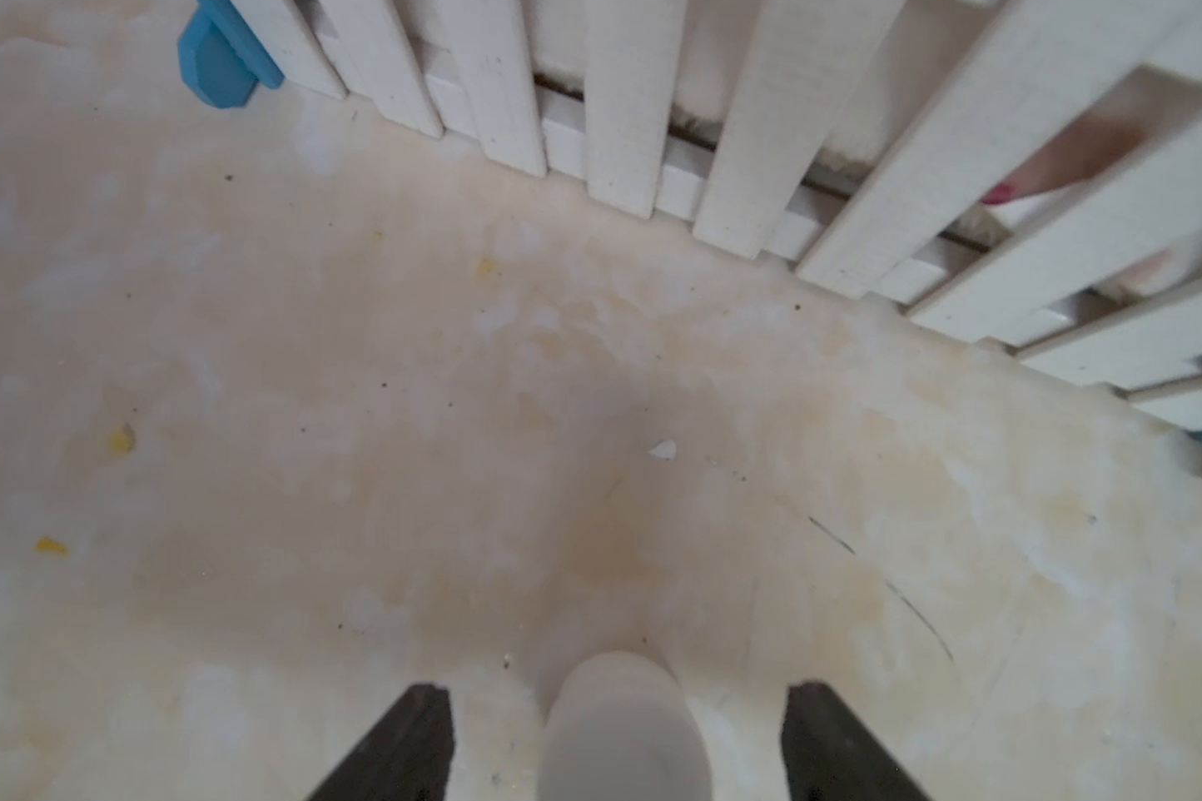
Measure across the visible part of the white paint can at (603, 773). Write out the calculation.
Real size ≈ 3.3 cm
Endpoints: (537, 773), (712, 773)
Apparent size = 712 − 537 = 175 px
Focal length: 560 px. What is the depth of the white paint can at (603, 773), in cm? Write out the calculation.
Distance = focal length × real size / apparent size = 560 × 3.3 / 175 = 10.6 cm
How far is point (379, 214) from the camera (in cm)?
15.9
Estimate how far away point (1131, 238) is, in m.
0.101
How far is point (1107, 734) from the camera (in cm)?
14.0
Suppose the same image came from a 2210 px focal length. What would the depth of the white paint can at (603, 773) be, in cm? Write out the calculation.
Distance = focal length × real size / apparent size = 2210 × 3.3 / 175 = 41.7 cm
